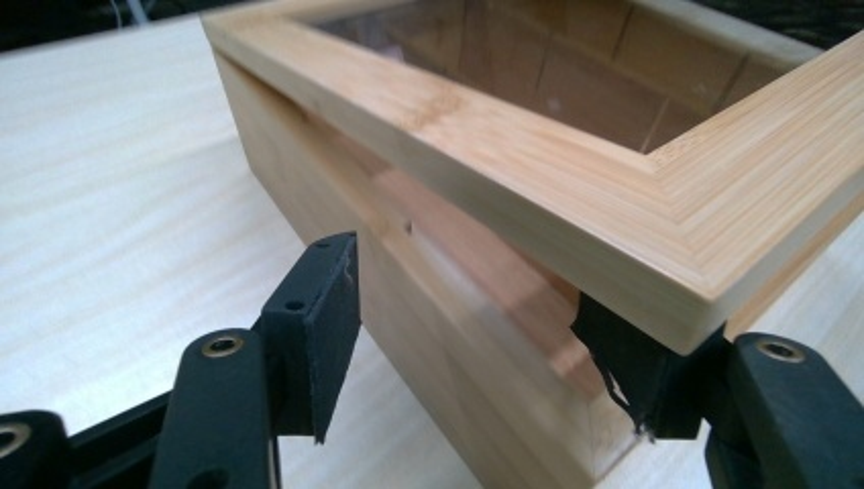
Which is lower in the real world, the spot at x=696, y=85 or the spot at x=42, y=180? the spot at x=42, y=180
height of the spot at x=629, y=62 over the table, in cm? 4.9 cm
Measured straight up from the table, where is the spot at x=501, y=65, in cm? 4.2 cm
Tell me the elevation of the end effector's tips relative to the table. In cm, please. 8.5 cm
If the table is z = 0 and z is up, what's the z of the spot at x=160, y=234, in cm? 0.0 cm
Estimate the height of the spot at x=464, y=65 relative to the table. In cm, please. 3.4 cm
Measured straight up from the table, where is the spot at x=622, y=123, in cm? 5.1 cm
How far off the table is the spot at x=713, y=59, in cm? 6.9 cm
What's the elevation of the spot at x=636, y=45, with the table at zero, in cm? 5.9 cm
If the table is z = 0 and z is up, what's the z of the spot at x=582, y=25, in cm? 5.6 cm
